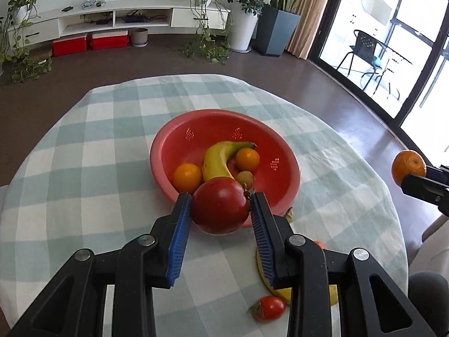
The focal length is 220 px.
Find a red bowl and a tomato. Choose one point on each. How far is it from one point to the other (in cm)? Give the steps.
Red bowl: at (183, 139), depth ≈ 31.8 cm
Tomato: at (220, 204), depth ≈ 10.5 cm
Gap across the image ≈ 6.5 cm
Depth gap = 31.8 - 10.5 = 21.3 cm
Total distance = √(gap across the image² + depth gap²) = √(6.5² + 21.3²) = 22.3 cm
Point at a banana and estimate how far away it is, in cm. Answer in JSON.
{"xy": [214, 166], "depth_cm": 26.1}
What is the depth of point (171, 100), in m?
0.436
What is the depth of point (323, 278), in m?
0.055
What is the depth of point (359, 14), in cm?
217.1
